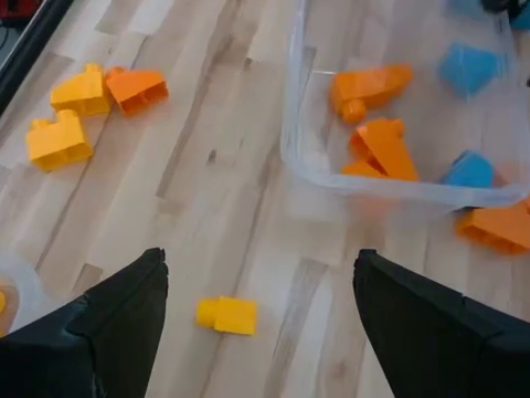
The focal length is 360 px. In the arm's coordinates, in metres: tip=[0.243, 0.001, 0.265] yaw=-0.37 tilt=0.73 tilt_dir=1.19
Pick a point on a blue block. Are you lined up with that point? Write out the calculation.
Blue block: at (470, 173)
Going straight down, the gripper lands at: (238, 320)
Gap right in the picture ~ 0.250 m
Gap up in the picture ~ 0.149 m
Picture right, in the arm's axes = (cos(yaw), sin(yaw)) = (cos(-0.37), sin(-0.37)) = (0.932, -0.362)
Picture up, in the arm's axes = (-sin(yaw), cos(yaw)) = (0.362, 0.932)
Move = gap right * picture right + gap up * picture up = 0.250 * (0.932, -0.362) + 0.149 * (0.362, 0.932) = (0.287, 0.048) m
Target = tip + move = (0.243, 0.001) + (0.287, 0.048) = (0.530, 0.049) m
Length of the move = sqrt(0.287**2 + 0.048**2) = 0.291 m
Lined up (within 0.02 m)? 0.291 >= 0.02, so no
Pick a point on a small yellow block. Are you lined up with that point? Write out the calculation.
Small yellow block: at (224, 313)
Going straight down, the gripper lands at: (238, 320)
Gap right in the picture ~ -0.013 m
Gap up in the picture ~ 0.007 m
Picture right, in the arm's axes = (cos(yaw), sin(yaw)) = (cos(-0.37), sin(-0.37)) = (0.932, -0.362)
Picture up, in the arm's axes = (-sin(yaw), cos(yaw)) = (0.362, 0.932)
Move = gap right * picture right + gap up * picture up = -0.013 * (0.932, -0.362) + 0.007 * (0.362, 0.932) = (-0.010, 0.011) m
Target = tip + move = (0.243, 0.001) + (-0.010, 0.011) = (0.233, 0.012) m
Length of the move = sqrt((-0.010)**2 + 0.011**2) = 0.015 m
Lined up (within 0.02 m)? 0.015 < 0.02, so yes
